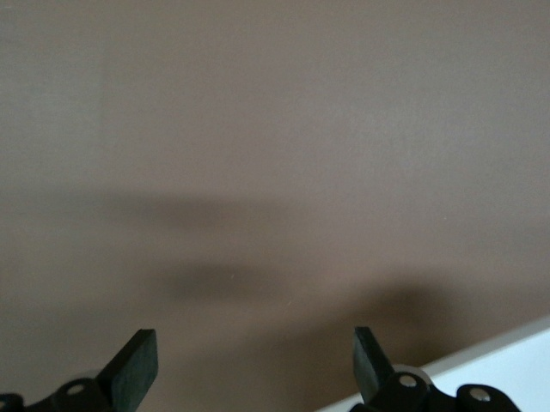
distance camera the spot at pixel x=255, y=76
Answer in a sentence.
In camera coordinates, the spot at pixel x=255, y=76 has a depth of 0.306m.
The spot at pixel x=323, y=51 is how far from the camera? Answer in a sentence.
Relative to the camera, the spot at pixel x=323, y=51 sits at a depth of 0.303m.
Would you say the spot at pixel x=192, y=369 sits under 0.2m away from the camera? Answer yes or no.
No
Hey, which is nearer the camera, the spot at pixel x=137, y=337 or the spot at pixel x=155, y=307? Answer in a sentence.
Weighing the spot at pixel x=137, y=337 against the spot at pixel x=155, y=307 for camera distance, the nearer is the spot at pixel x=137, y=337.
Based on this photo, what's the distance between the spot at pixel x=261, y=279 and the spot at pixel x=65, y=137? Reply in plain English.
Straight-line distance, the spot at pixel x=261, y=279 to the spot at pixel x=65, y=137: 0.233m.
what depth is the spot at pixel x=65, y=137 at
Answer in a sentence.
The spot at pixel x=65, y=137 lies at roughly 0.315m from the camera.
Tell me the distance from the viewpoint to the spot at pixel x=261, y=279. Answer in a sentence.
The camera sees the spot at pixel x=261, y=279 at a depth of 0.333m.
